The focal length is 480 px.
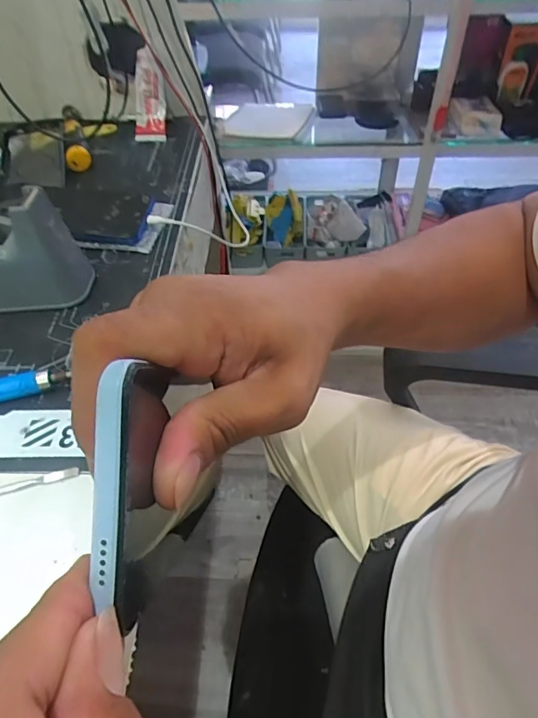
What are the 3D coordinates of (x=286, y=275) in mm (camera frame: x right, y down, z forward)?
(8, -39, 227)

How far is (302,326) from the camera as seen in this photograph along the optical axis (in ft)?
0.65

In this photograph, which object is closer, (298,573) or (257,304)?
(257,304)

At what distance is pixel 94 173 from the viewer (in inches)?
24.58

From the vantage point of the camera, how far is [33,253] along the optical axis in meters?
0.42

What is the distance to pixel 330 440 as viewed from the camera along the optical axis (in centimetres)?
58.8

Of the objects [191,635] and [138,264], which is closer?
[138,264]

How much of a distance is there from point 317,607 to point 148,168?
585mm

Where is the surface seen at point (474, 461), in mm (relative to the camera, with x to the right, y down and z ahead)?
(208, 103, 487)

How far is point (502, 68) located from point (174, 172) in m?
0.90

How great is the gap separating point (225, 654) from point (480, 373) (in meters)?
0.78

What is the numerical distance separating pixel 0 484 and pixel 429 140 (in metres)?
0.97

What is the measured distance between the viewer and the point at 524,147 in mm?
1019

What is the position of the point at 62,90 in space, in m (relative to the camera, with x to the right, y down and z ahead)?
(-0.290, -0.377, 0.675)

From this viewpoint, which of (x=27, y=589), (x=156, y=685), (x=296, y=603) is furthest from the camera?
(x=156, y=685)

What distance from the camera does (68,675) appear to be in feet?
0.34

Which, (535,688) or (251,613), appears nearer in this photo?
(535,688)

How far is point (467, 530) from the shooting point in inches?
11.69

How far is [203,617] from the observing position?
38.81 inches

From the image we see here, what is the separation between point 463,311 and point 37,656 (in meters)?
0.30

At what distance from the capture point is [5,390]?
0.39 m

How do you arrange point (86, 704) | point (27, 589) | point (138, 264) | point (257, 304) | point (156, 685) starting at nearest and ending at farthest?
point (86, 704) → point (257, 304) → point (27, 589) → point (138, 264) → point (156, 685)

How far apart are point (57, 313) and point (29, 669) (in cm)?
40.9
